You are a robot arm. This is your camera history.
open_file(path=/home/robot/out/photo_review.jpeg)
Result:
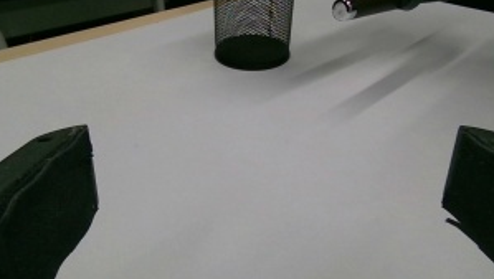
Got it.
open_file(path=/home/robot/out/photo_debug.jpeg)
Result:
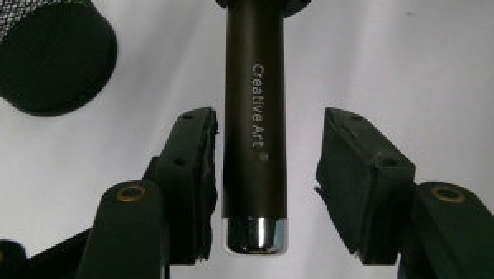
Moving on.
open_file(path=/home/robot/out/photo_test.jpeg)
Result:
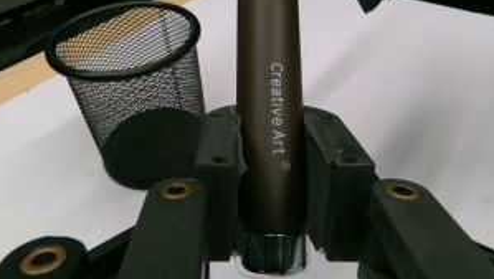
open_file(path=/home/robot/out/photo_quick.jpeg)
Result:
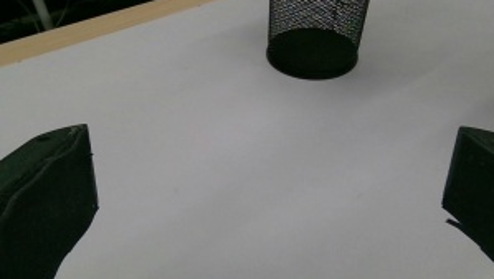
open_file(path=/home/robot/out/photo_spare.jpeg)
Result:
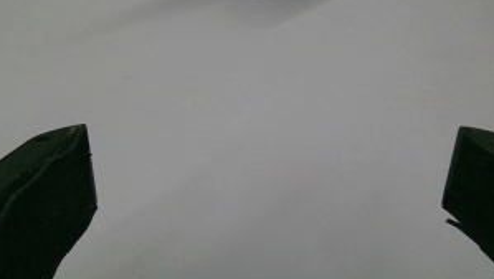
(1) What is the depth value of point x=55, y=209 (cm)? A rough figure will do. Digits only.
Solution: 7
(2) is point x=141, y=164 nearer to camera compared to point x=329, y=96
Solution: Yes.
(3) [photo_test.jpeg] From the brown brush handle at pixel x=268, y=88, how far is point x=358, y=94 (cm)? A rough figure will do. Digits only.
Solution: 25
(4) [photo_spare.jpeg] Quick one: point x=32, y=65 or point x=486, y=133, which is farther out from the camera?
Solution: point x=32, y=65
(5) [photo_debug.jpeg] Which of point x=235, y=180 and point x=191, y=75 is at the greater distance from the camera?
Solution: point x=191, y=75
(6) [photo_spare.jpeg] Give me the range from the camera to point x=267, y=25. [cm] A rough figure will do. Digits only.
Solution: 29
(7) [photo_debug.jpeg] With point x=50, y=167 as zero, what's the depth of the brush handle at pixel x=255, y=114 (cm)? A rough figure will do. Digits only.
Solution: -12
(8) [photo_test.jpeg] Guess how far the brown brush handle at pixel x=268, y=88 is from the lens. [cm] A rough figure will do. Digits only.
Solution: 9
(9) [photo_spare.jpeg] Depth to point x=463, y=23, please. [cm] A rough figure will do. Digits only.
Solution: 29
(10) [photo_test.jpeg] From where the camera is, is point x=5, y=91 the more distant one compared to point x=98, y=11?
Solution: Yes.
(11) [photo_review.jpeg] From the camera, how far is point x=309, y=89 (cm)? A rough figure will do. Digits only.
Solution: 34
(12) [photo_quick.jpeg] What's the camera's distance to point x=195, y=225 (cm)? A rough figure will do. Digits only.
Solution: 20
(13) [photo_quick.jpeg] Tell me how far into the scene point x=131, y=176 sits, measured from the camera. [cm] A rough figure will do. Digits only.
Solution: 23
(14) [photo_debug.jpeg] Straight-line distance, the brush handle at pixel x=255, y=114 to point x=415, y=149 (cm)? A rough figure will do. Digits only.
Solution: 14
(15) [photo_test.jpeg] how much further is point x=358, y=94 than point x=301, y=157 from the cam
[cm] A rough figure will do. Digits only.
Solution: 23
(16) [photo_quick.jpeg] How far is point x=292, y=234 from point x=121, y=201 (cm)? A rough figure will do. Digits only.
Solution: 10
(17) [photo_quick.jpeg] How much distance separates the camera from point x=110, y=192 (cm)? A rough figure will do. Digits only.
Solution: 22
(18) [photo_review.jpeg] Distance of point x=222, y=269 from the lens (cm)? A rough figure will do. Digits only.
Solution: 19
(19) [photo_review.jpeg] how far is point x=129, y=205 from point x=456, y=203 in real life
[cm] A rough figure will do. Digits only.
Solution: 18
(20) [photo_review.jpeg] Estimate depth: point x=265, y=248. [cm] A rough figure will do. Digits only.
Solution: 20
